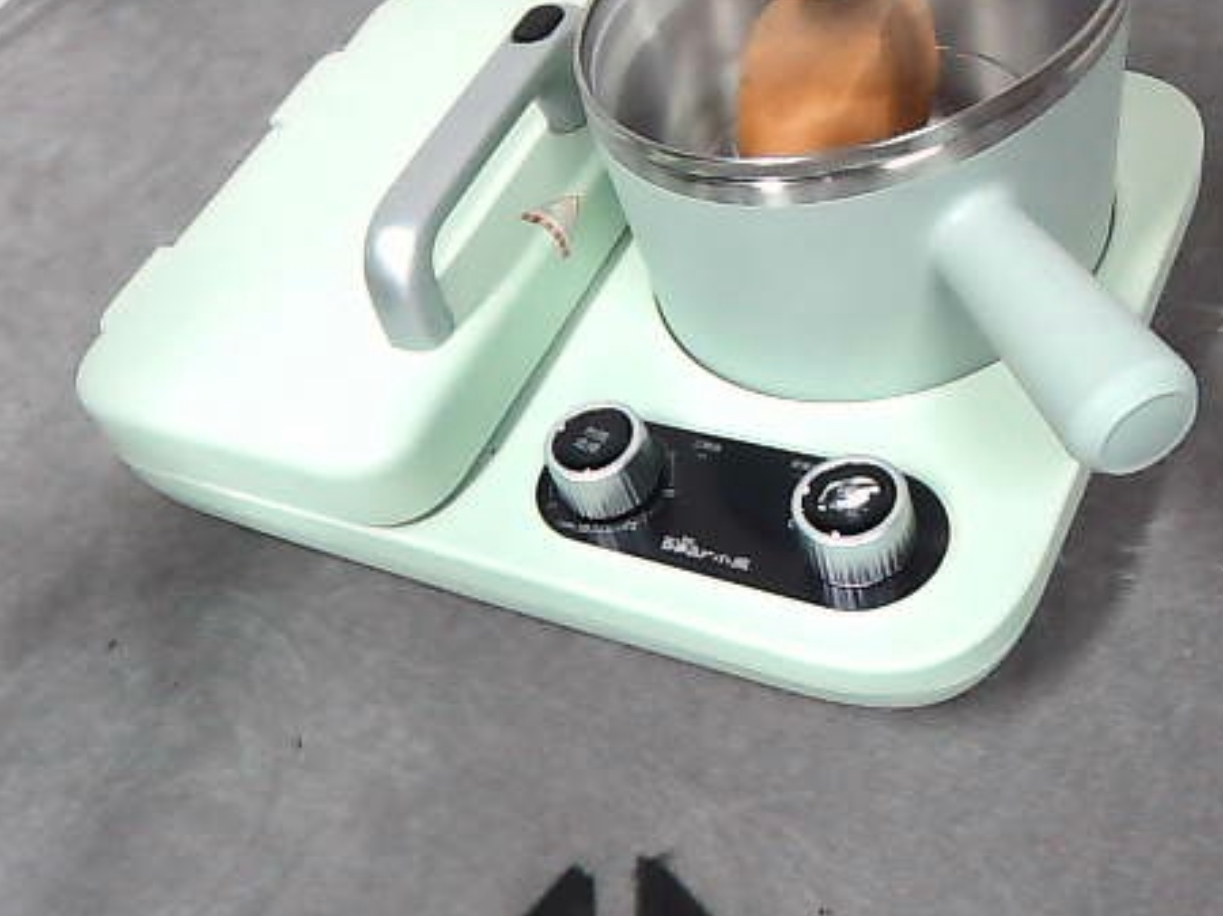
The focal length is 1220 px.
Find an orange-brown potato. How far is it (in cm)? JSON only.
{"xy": [832, 72], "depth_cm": 35.3}
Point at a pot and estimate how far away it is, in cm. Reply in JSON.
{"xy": [862, 262], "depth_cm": 33.7}
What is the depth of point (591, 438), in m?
0.386
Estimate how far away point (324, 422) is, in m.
0.406
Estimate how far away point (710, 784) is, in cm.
39.0
